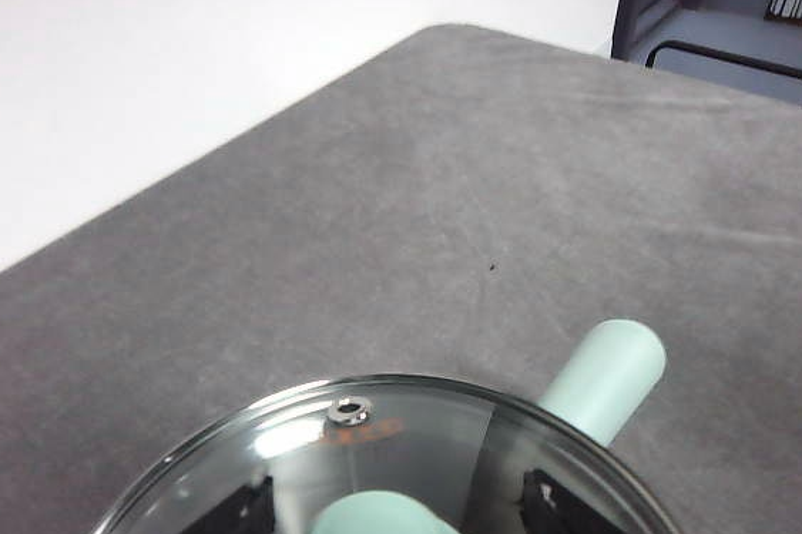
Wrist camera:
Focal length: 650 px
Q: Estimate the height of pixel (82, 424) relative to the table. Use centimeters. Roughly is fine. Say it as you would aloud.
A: Zero centimetres.
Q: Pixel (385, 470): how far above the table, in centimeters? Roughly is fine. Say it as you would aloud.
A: Twelve centimetres.
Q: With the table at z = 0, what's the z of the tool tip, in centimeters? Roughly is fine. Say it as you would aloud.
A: Nineteen centimetres.
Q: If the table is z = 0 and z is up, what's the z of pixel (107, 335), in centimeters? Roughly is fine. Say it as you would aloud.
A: Zero centimetres.
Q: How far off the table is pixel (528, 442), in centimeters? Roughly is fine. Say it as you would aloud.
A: Thirteen centimetres.
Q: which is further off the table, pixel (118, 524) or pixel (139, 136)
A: Pixel (118, 524).
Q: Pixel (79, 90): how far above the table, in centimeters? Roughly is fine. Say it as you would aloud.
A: Nine centimetres.
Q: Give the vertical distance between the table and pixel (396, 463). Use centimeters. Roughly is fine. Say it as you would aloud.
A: Twelve centimetres.
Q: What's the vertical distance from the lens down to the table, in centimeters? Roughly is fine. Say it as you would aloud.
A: Thirty centimetres.
